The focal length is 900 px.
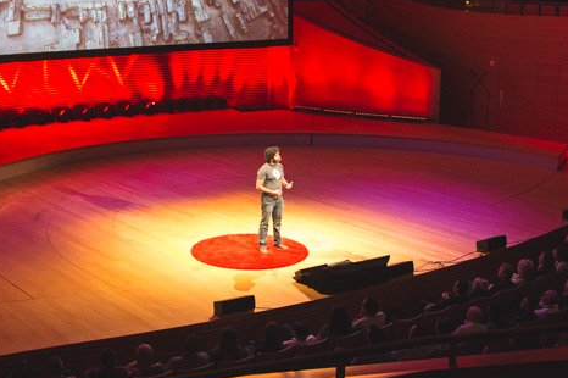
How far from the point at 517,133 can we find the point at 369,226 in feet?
22.9

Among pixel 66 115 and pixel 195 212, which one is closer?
pixel 195 212

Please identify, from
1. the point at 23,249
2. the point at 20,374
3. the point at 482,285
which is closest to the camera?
the point at 20,374

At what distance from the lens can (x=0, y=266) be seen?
976 cm

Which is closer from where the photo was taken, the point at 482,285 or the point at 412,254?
the point at 482,285

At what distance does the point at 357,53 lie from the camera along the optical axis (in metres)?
18.0

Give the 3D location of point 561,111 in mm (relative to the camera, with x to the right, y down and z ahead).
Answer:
(5078, -1432, 16924)

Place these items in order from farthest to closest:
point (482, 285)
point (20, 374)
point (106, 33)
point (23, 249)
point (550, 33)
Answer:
point (550, 33) → point (106, 33) → point (23, 249) → point (482, 285) → point (20, 374)

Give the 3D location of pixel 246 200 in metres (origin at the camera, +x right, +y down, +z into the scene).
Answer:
(-0.54, 0.16, 12.77)

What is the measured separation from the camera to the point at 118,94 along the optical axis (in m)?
18.2

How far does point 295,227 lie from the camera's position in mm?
11574

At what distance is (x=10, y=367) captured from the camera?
6.31 metres

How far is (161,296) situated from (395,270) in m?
2.46

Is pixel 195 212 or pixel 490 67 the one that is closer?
pixel 195 212

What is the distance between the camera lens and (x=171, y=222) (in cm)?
1157

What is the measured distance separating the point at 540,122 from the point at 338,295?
9567 mm

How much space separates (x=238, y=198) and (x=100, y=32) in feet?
11.3

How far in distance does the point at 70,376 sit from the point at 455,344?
3849mm

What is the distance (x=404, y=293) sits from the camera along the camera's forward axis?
9.38 metres

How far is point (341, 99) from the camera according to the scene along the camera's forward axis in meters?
18.5

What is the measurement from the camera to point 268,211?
10.3 metres

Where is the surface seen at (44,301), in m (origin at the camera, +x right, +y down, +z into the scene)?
(-2.38, 1.12, 8.76)

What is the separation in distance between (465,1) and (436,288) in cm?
1046
